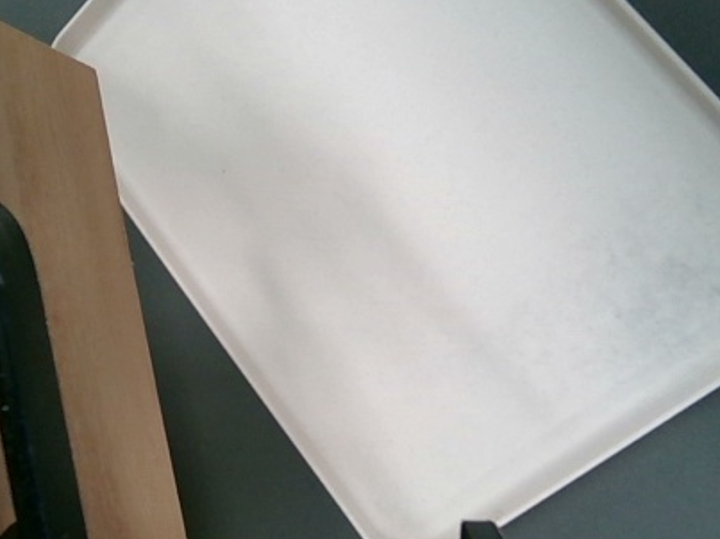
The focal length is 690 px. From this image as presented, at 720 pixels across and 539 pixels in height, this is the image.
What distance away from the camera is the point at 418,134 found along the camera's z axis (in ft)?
1.219

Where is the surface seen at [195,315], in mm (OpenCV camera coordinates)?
(-99, 27, 407)

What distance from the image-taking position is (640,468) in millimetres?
348

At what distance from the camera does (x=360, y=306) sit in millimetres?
381

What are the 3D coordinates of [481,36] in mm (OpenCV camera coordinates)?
(61, -119, 363)

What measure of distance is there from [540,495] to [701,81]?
0.692ft

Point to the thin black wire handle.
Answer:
(36,407)

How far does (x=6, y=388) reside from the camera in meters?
0.116

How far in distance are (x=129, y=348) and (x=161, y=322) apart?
19.7cm

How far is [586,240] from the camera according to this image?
13.86 inches

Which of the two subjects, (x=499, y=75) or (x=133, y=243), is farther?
(x=133, y=243)

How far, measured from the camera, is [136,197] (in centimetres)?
41.4

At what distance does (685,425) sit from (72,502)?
306mm

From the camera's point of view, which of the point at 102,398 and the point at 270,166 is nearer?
the point at 102,398

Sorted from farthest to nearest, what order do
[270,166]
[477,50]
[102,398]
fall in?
[270,166]
[477,50]
[102,398]

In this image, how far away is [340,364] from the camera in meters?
0.384

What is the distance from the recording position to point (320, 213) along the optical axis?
386 mm

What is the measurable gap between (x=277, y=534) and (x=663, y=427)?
0.217 metres
